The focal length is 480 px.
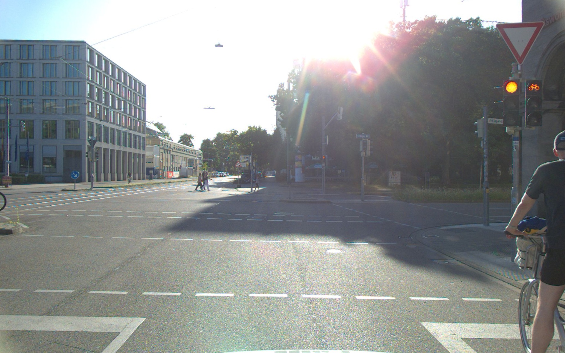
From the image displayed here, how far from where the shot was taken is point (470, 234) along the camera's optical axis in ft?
40.2

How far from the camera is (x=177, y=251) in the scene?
951 cm

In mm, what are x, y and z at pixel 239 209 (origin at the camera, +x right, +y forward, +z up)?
(-2046, 20242, -1451)

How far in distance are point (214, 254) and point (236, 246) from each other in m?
1.09

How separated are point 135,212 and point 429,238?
11.2 m

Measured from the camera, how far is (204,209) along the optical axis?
19862 millimetres

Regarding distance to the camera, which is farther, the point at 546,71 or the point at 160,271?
the point at 546,71

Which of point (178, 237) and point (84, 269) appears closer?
point (84, 269)

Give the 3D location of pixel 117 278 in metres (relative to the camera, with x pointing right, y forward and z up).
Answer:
(-2.50, 7.01, -1.48)

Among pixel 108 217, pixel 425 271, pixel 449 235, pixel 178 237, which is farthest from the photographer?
pixel 108 217

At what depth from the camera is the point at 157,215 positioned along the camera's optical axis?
17139 mm

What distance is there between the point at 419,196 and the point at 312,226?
38.9ft

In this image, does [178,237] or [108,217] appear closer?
[178,237]

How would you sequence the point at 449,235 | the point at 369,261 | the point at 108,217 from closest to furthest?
the point at 369,261
the point at 449,235
the point at 108,217

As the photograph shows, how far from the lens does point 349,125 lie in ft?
144

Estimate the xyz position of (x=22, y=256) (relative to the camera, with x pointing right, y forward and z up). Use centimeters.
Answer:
(-480, 862, -143)

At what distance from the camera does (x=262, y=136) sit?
76.0 m

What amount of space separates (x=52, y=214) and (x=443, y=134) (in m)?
34.8

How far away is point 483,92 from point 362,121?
14.2 metres

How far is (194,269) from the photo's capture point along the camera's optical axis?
25.4 feet

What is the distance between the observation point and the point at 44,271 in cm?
735

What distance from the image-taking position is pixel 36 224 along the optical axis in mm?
13412

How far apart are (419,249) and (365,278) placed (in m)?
3.58
